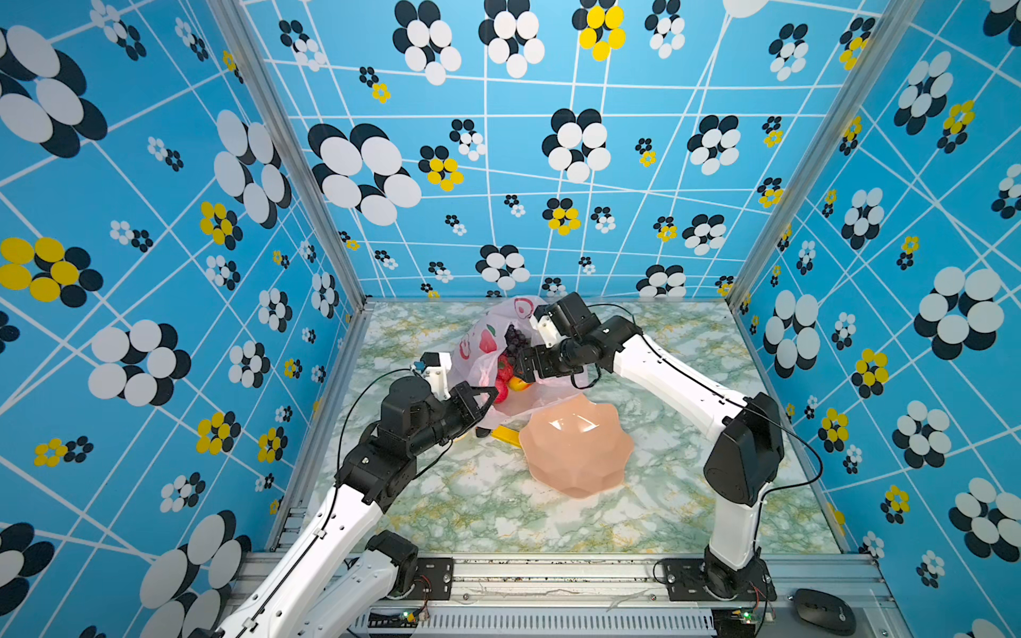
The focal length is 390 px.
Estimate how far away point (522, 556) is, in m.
0.790
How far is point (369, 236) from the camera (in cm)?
108.6
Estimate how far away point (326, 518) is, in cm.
47.2
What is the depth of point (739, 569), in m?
0.624
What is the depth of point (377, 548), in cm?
65.3
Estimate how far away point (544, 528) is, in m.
0.813
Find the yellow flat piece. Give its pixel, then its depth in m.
(506, 435), 0.937 m
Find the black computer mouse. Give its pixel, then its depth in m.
(808, 601), 0.712 m
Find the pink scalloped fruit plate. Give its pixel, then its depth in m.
(579, 446), 0.927 m
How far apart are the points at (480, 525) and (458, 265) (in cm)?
71.6
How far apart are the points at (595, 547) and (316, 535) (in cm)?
54.9
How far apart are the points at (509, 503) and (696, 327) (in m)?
0.736
